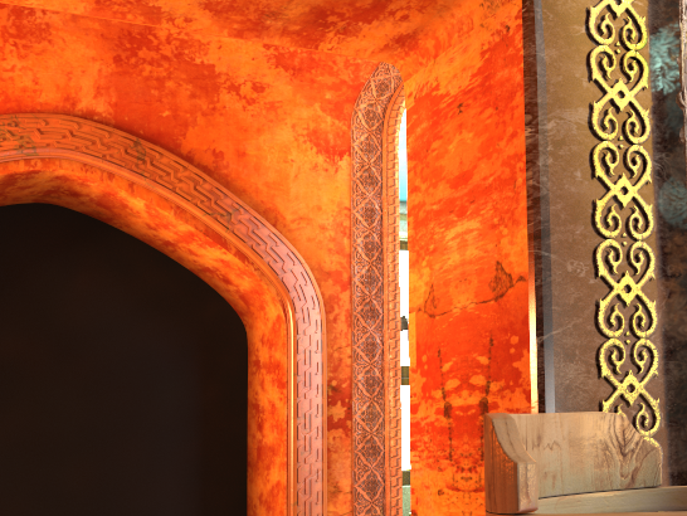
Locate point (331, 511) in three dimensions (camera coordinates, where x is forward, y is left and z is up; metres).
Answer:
(6.43, 0.04, -1.48)

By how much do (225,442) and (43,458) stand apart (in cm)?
101

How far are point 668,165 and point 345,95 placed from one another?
11.2 feet

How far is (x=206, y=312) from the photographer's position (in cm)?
723

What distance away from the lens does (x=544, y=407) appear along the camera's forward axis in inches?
135

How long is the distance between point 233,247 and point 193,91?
915 millimetres

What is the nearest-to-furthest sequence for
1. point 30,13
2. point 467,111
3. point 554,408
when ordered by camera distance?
point 554,408
point 467,111
point 30,13

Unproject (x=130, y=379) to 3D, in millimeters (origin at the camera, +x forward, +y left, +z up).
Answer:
(7019, 1228, -745)

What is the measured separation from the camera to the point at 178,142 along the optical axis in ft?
21.3

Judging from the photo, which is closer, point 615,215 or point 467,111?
point 615,215

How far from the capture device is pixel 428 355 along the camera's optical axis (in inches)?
169

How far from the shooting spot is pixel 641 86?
12.2ft

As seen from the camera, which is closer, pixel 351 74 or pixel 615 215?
pixel 615 215

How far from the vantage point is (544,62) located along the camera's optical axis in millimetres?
3619

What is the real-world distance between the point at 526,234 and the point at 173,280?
3.98 meters

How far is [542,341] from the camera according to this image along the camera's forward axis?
11.4 ft

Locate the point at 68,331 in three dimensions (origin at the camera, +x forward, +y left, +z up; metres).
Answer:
(6.96, 1.55, -0.45)

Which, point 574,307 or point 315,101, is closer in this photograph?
point 574,307

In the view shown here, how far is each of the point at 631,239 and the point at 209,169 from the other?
3.41 m

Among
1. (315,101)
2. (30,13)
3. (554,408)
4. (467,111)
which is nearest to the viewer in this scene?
(554,408)

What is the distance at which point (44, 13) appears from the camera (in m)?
6.40

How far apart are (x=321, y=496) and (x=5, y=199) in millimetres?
2470

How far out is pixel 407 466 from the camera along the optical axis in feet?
49.0
